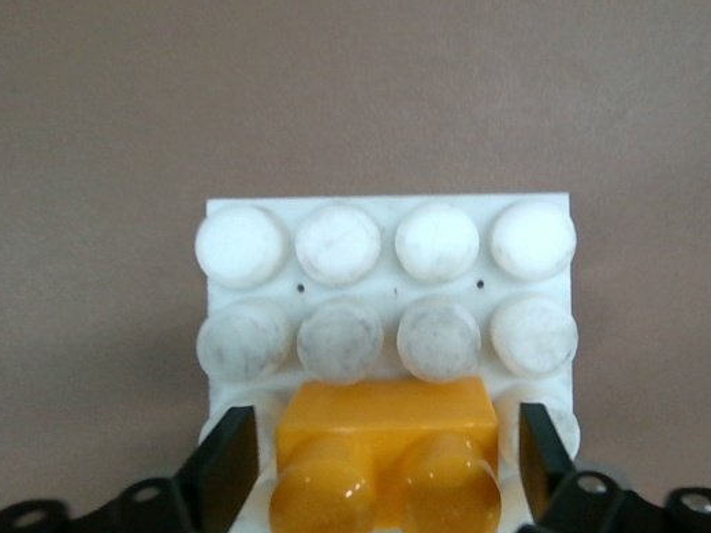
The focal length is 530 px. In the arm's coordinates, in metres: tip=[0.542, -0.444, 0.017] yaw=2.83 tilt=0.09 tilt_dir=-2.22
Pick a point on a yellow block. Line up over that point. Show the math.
Yellow block: pixel (387, 462)
Spot straight below the gripper: (389, 422)
Offset right in the image: about 0.000 m
Offset up in the image: about -0.003 m
Image right, in the arm's axes = (cos(yaw), sin(yaw)) = (cos(2.83), sin(2.83)) = (-0.952, 0.307)
Image up, in the arm's axes = (-sin(yaw), cos(yaw)) = (-0.307, -0.952)
Move = offset right * image right + offset up * image up = 0.000 * (-0.952, 0.307) + (-0.003) * (-0.307, -0.952) = (0.001, 0.003) m
Target = tip + move = (0.542, -0.444) + (0.001, 0.003) = (0.543, -0.441) m
Distance to move = sqrt(0.001^2 + 0.003^2) = 0.003 m
Lined up before the move (within 0.02 m)? 0.003 < 0.02, so yes
